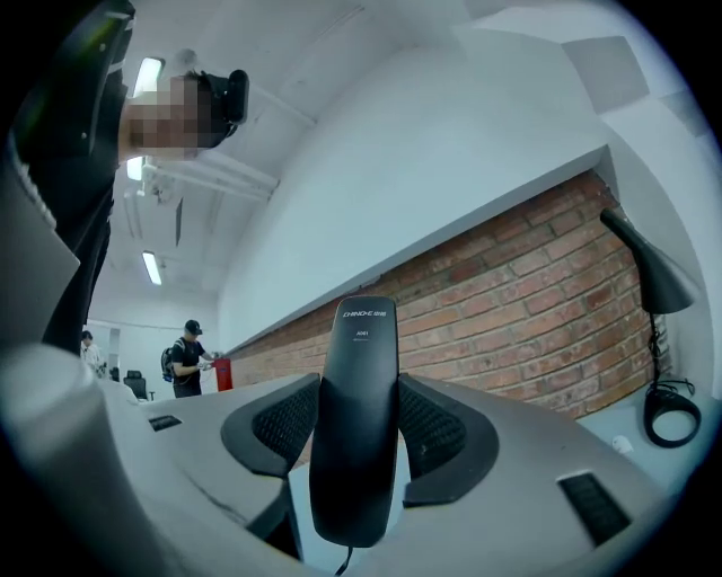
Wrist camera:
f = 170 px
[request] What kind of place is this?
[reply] It looks like an indoor room, possibly an office or workspace, with white walls and a section of brick.
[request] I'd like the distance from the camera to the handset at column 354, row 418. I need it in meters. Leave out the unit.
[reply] 0.088
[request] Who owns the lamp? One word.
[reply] Unknown
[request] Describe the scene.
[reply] A gripper holds a dark handset in the middle of a wide fisheye view. A brick wall section and a black lamp are on the right, while a person in dark clothing leans in at the upper left. Farther back, someone with a cap and backpack stands near a red object.
